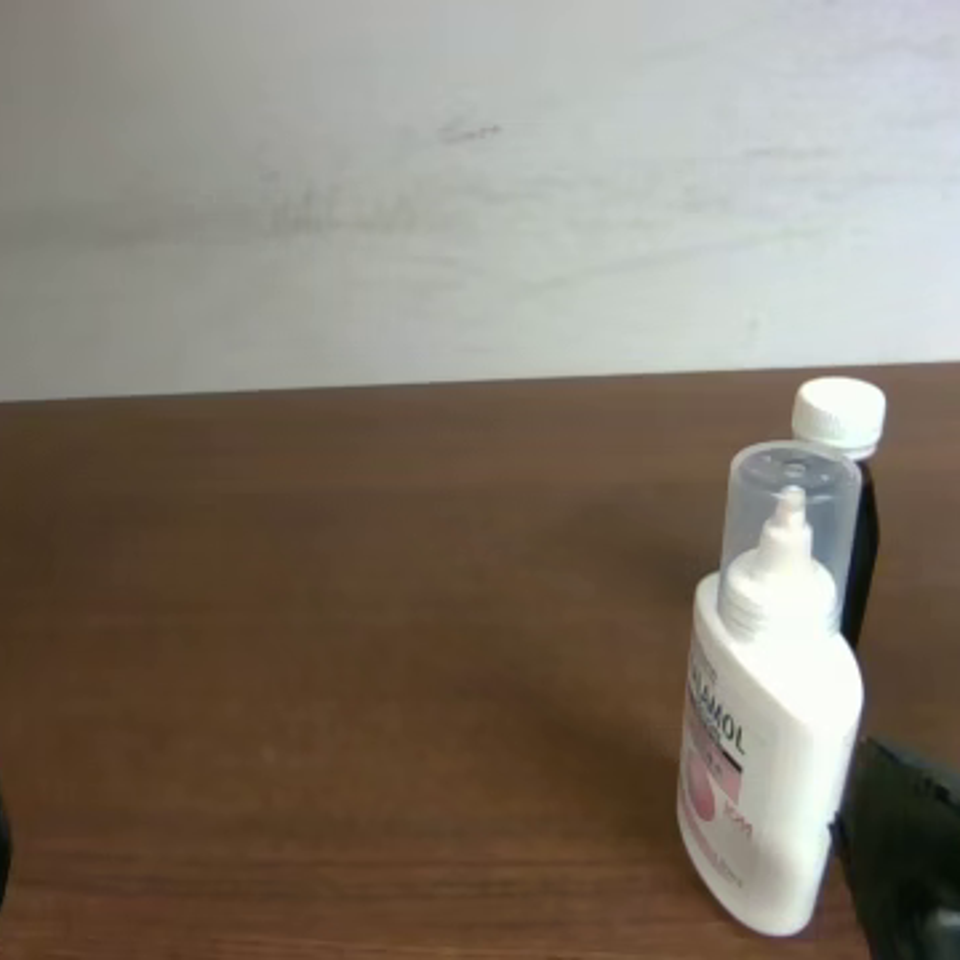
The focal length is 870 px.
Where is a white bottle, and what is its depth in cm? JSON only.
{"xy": [777, 678], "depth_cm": 21.6}
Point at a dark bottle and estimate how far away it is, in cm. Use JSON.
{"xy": [841, 404], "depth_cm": 30.4}
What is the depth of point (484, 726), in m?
0.336
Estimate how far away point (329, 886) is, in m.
0.281
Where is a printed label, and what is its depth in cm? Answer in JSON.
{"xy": [729, 742], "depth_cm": 23.2}
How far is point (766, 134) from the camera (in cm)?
52.9
